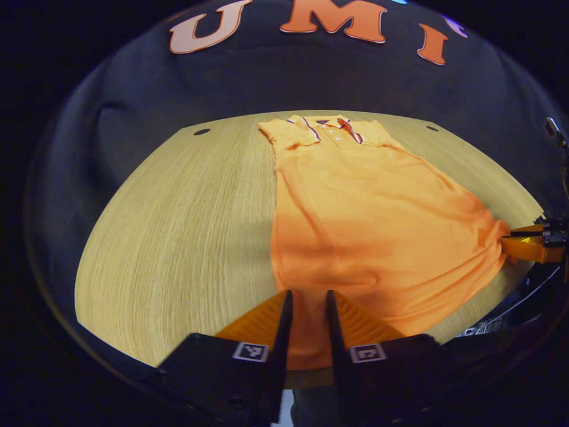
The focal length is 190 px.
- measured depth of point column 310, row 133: 36.9 cm
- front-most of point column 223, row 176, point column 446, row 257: point column 446, row 257
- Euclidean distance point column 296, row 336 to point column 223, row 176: 26.6 cm
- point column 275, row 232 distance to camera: 19.5 cm
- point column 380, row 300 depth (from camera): 12.4 cm
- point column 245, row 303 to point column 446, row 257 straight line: 20.3 cm
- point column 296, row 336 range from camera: 11.6 cm
